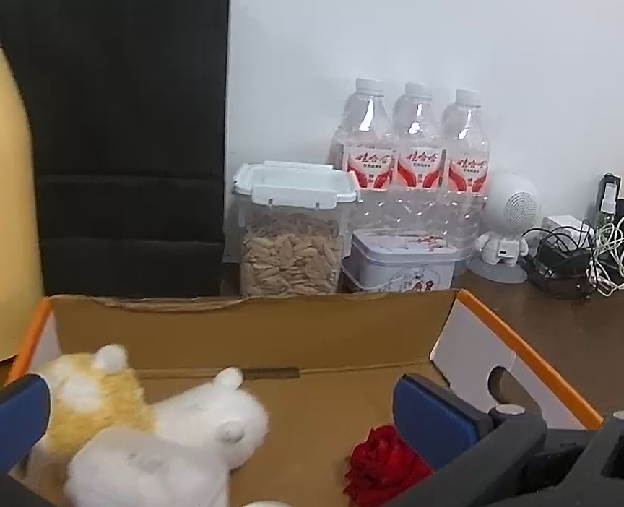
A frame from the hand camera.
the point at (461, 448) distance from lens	10.8 centimeters
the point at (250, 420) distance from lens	28.8 centimeters
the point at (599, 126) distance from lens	70.6 centimeters
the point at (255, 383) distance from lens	40.9 centimeters
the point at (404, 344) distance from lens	44.9 centimeters
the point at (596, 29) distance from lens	65.2 centimeters
